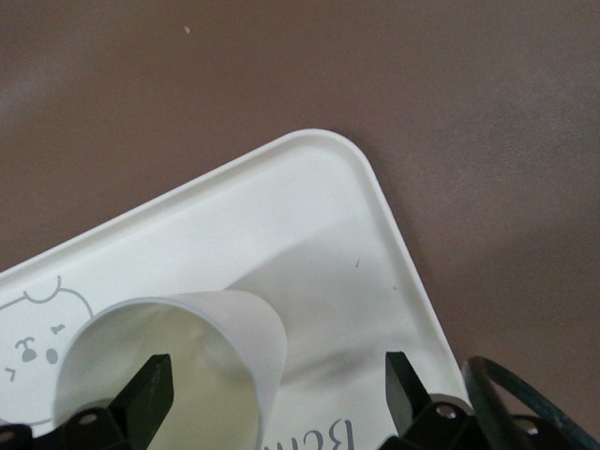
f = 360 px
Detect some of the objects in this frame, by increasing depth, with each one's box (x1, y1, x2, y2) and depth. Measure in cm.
white tray: [0, 129, 466, 450], 19.7 cm
white cup: [53, 291, 287, 450], 20.3 cm

